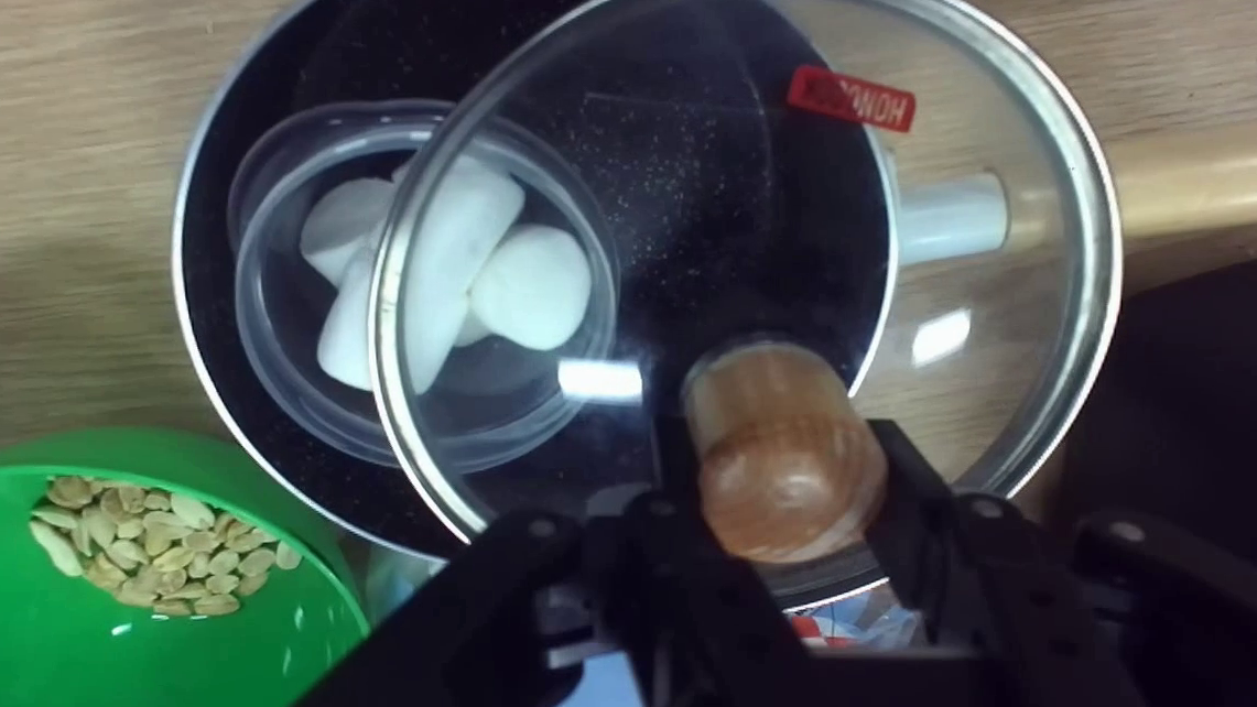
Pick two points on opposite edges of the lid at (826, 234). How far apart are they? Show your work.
True size ≈ 16.0 cm
Endpoints: (378, 272), (1114, 211)
Size in pixels = √((1114 - 378)² + (272 - 211)²) = 739 px
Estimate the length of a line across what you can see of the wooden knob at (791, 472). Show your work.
True size ≈ 4.4 cm
Endpoints: (769, 343), (807, 559)
Size in pixels = √((807 - 769)² + (559 - 343)²) = 219 px
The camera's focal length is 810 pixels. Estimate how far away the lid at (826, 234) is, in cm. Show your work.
Distance from the camera = focal length · true size / size in pixels = 810 · 16.0 / 739 = 17.5 cm
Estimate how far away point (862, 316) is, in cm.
19.4
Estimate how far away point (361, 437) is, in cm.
21.1
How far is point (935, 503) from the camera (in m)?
0.13
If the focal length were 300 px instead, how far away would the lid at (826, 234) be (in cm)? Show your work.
Distance from the camera = focal length · true size / size in pixels = 300 · 16.0 / 739 = 6.5 cm
